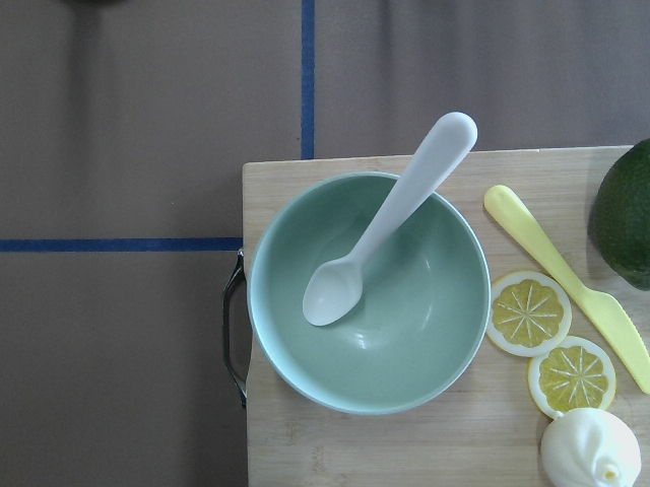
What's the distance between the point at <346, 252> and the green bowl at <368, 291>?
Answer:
0.030 metres
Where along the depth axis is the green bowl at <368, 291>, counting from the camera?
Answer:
0.313 metres
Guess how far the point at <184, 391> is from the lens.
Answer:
0.357 metres
